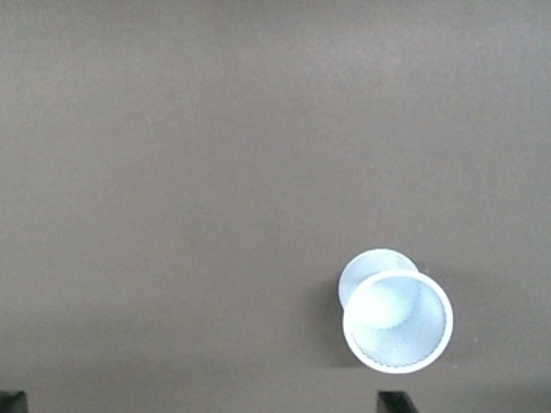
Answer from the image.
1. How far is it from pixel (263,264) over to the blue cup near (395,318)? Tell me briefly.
5.5 inches
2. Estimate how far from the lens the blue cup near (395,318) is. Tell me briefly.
Around 23.3 inches.
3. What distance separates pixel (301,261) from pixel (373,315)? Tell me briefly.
Around 3.4 inches, point to point.
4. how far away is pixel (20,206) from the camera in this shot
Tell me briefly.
Looks like 22.8 inches.
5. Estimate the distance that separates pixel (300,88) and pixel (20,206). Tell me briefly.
roughly 11.9 inches
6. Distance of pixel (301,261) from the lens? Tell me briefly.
Roughly 23.3 inches.
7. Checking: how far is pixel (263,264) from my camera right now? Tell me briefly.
Maybe 23.3 inches.
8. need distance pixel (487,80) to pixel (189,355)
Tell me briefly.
Just about 15.6 inches.
